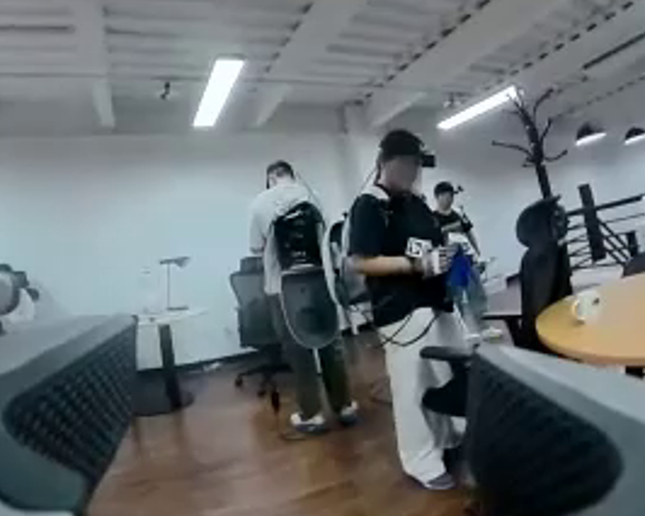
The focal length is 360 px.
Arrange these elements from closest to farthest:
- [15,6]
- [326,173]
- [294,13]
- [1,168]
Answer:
1. [15,6]
2. [294,13]
3. [1,168]
4. [326,173]

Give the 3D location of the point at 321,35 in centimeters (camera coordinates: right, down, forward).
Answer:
(1.4, -162.9, 237.3)

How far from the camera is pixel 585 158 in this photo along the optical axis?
4.832 metres

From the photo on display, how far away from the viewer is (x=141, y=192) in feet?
11.166

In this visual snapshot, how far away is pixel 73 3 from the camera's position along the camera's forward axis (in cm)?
145.9

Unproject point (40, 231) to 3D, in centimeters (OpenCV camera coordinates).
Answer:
(-266.3, -10.3, 297.2)

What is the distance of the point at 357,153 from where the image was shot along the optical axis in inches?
175.41

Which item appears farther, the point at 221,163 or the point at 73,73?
the point at 221,163

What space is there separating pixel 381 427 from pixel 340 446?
0.295 meters

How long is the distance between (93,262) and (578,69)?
6.175 meters

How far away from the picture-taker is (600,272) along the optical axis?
13.849 ft

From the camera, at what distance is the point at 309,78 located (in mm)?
3543

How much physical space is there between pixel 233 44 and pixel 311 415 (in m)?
2.837

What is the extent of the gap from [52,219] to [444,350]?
11.417ft

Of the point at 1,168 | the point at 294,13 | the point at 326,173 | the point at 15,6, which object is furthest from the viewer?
the point at 326,173

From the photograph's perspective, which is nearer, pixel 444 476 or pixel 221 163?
pixel 444 476

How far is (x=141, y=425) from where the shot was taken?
243.4 centimetres

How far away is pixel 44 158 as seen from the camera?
2.963 meters

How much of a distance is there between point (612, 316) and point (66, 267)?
388.0 cm

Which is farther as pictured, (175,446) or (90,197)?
(90,197)

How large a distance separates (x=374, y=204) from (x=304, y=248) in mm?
706

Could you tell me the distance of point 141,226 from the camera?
11.188 ft

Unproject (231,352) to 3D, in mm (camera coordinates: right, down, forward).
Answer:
(-918, 1002, 3849)
